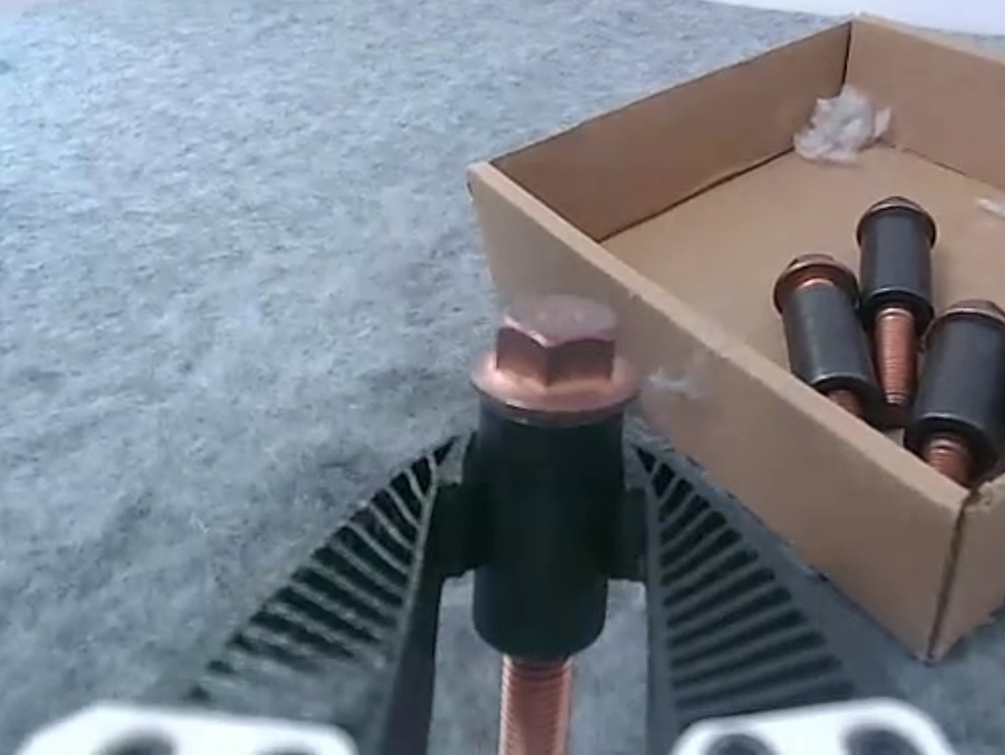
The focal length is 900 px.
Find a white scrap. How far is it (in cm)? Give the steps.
Pixel: (839, 121)
Edges: (820, 160), (866, 94)
Span in pixels = √((866 − 820)² + (160 − 94)²) = 80 px
Real span ≈ 2.7 cm
Depth = focal length × real span ÷ span in pixels = 900 × 2.7 ÷ 80 = 30.4 cm
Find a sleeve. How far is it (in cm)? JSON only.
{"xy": [537, 555], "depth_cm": 11.2}
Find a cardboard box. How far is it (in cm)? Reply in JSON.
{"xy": [739, 415], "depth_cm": 17.3}
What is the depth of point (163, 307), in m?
0.271
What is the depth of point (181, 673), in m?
0.079
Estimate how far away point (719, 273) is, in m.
0.260
